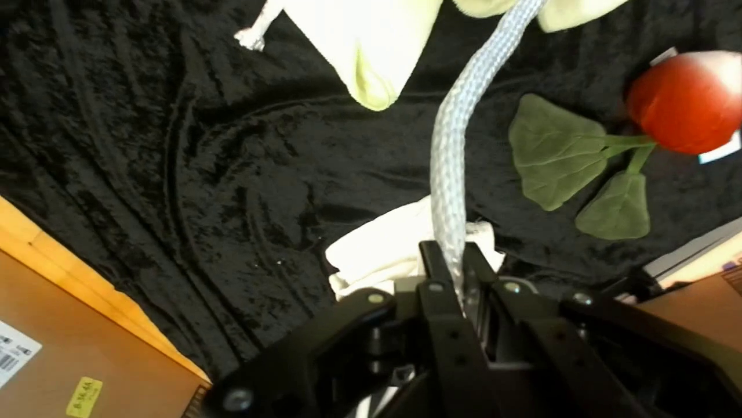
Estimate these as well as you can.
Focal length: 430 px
For my lab report, what is the width of the green leaf at (557, 140), in millimetres?
87 millimeters
Which is nearer in depth, the white cloth at (374, 254) or the cardboard box at (94, 375)?
the white cloth
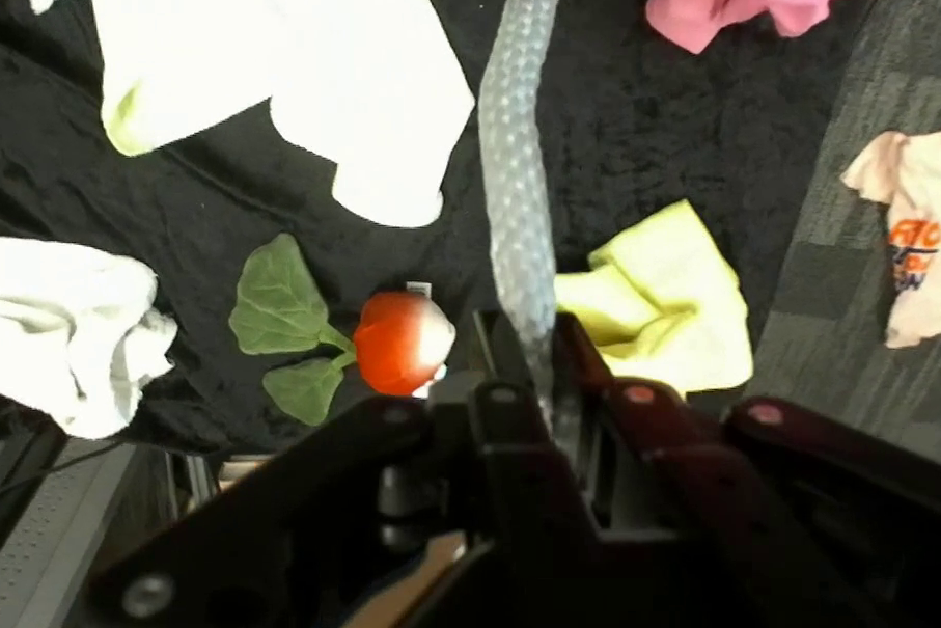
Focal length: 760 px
Which is nearer in depth, the yellow cloth at (657, 304) or the green leaf at (301, 385)?
the yellow cloth
